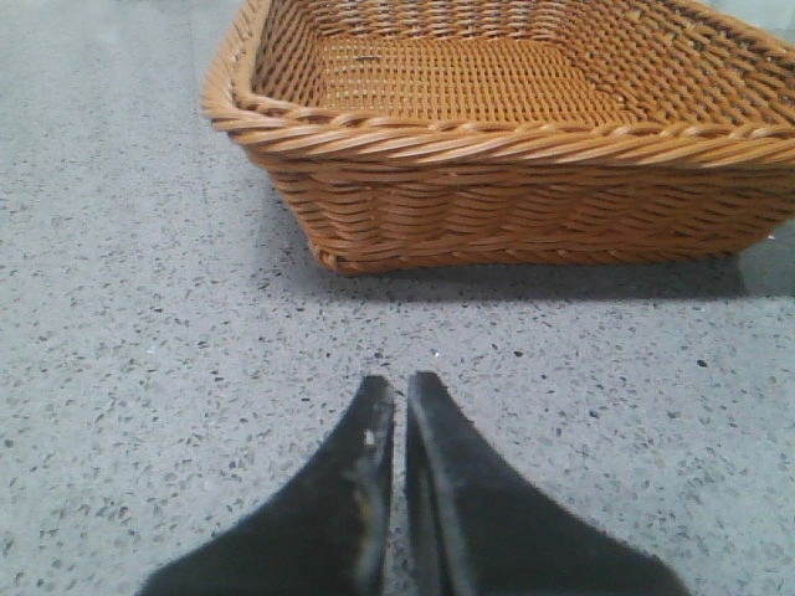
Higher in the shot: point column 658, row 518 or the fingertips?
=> The fingertips
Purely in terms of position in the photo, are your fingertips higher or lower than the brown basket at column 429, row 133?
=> Lower
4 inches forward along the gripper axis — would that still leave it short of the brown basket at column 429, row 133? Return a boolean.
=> False
